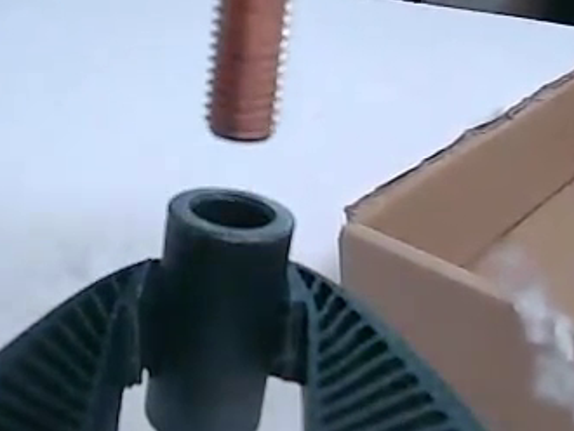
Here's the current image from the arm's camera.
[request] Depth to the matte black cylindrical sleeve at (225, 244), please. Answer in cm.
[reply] Approximately 11.0 cm.
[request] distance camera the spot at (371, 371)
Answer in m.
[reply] Estimated at 0.102 m.
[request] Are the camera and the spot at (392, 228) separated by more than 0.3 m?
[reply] no
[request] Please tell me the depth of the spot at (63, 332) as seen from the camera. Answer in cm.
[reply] It's roughly 10.5 cm from the lens.
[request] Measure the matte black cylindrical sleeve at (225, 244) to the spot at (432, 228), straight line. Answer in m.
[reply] About 0.114 m.
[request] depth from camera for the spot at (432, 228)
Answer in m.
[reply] Its depth is about 0.213 m.
